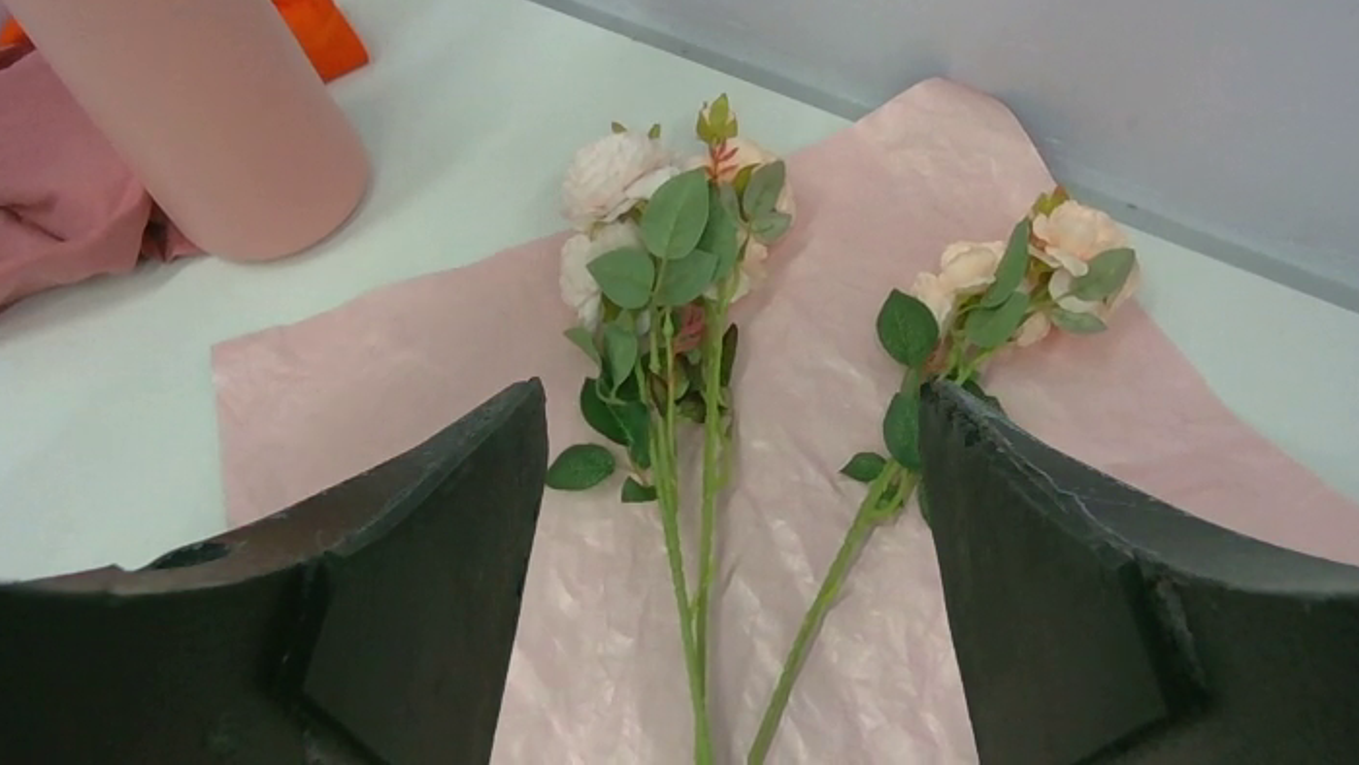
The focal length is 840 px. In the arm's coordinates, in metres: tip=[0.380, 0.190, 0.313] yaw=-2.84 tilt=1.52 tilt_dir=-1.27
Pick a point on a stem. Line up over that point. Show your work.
Stem: at (890, 498)
Going straight down, the gripper lands at: (741, 713)
Gap right in the picture ≈ 0.077 m
Gap up in the picture ≈ 0.101 m
Picture right, in the arm's axes = (cos(yaw), sin(yaw)) = (cos(-2.84), sin(-2.84)) = (-0.955, -0.297)
Picture up, in the arm's axes = (-sin(yaw), cos(yaw)) = (0.297, -0.955)
Move = gap right × picture right + gap up × picture up = 0.077 × (-0.955, -0.297) + 0.101 × (0.297, -0.955) = (-0.044, -0.119) m
Target = tip + move = (0.380, 0.190) + (-0.044, -0.119) = (0.336, 0.071) m
Length of the move = √((-0.044)² + (-0.119)²) = 0.127 m
Already lined up (within 0.02 m)? 0.127 ≥ 0.02, so no
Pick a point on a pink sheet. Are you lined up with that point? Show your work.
Pink sheet: at (346, 385)
Going straight down, the gripper lands at: (741, 713)
Gap right in the picture ≈ -0.232 m
Gap up in the picture ≈ 0.176 m
Picture right, in the arm's axes = (cos(yaw), sin(yaw)) = (cos(-2.84), sin(-2.84)) = (-0.955, -0.297)
Picture up, in the arm's axes = (-sin(yaw), cos(yaw)) = (0.297, -0.955)
Move = gap right × picture right + gap up × picture up = -0.232 × (-0.955, -0.297) + 0.176 × (0.297, -0.955) = (0.274, -0.099) m
Target = tip + move = (0.380, 0.190) + (0.274, -0.099) = (0.654, 0.091) m
Length of the move = √(0.274² + (-0.099)²) = 0.291 m
Lined up (within 0.02 m)? 0.291 ≥ 0.02, so no
